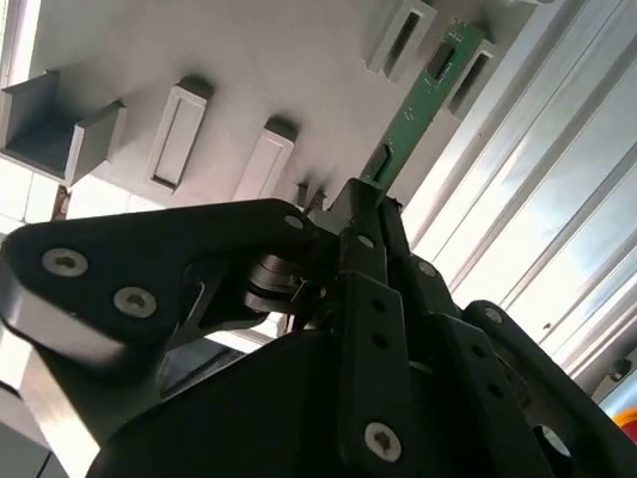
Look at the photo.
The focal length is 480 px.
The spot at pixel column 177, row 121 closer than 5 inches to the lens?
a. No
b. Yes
a
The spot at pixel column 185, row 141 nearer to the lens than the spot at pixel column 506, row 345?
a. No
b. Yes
a
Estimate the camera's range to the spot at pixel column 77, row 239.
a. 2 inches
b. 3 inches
b
